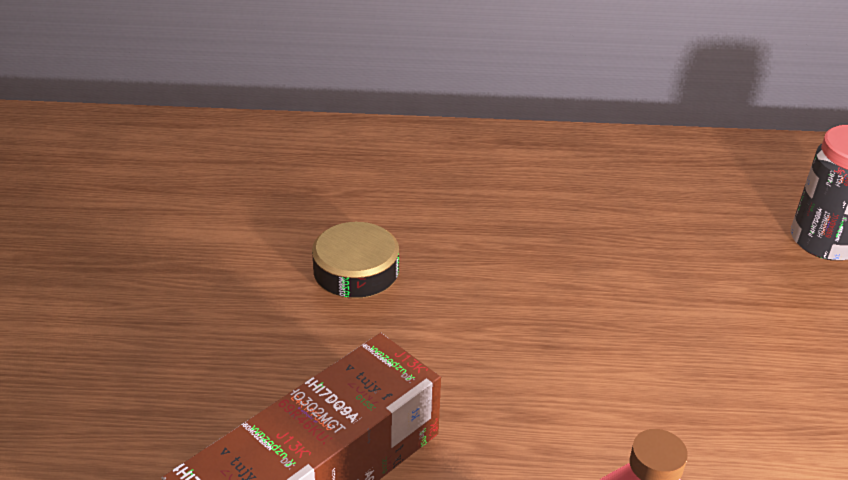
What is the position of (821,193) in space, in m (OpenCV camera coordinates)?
(0.395, -0.046, 0.945)

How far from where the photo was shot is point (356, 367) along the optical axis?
29.64 inches

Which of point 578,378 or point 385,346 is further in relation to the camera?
point 578,378

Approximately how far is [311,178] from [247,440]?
44.1 centimetres

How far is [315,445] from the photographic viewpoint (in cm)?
69.1

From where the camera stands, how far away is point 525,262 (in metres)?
0.97

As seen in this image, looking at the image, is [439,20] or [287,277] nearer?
[287,277]

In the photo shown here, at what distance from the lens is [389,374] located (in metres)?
0.75

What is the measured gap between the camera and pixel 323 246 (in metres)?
0.93

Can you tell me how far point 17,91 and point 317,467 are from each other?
898 millimetres

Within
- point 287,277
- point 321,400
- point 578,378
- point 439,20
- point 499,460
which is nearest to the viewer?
point 321,400

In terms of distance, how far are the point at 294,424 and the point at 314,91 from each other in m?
0.70

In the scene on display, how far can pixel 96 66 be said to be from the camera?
1301 mm

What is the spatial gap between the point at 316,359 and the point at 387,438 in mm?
149

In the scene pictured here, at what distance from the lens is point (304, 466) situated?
67.6cm

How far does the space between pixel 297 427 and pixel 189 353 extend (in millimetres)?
197

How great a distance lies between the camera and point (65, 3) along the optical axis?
1.25 metres

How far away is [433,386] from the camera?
74.6cm

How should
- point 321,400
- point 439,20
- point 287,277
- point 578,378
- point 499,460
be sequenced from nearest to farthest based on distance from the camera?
point 321,400
point 499,460
point 578,378
point 287,277
point 439,20

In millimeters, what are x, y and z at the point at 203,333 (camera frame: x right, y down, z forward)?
(-204, 86, 878)

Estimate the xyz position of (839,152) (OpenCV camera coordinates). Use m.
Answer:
(0.400, -0.084, 0.916)

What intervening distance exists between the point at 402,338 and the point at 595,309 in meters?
0.19

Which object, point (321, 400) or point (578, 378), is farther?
point (578, 378)
